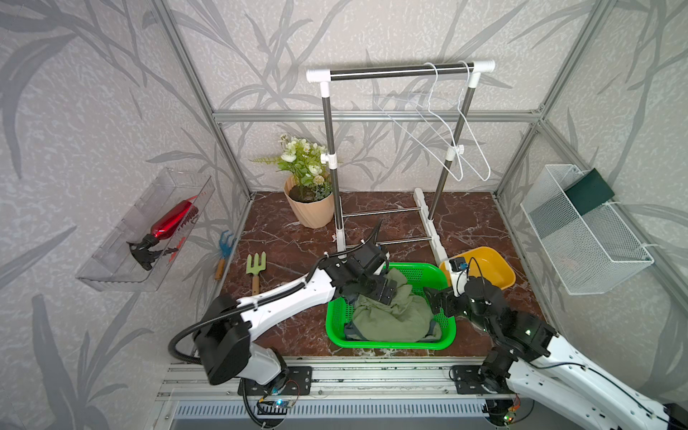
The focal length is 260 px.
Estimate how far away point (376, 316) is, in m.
0.769
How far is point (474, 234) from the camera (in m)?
1.086
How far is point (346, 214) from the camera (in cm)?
112.8
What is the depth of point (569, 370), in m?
0.468
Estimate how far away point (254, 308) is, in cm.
44.5
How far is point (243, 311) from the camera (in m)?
0.434
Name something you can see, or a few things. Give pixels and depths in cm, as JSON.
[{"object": "dark green cloth", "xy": [582, 194], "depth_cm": 74.8}]
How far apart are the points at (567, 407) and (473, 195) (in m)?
0.851
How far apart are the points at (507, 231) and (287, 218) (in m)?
0.941
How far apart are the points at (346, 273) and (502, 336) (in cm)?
33.8
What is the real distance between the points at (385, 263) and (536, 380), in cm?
43.0
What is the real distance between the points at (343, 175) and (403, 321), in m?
0.694
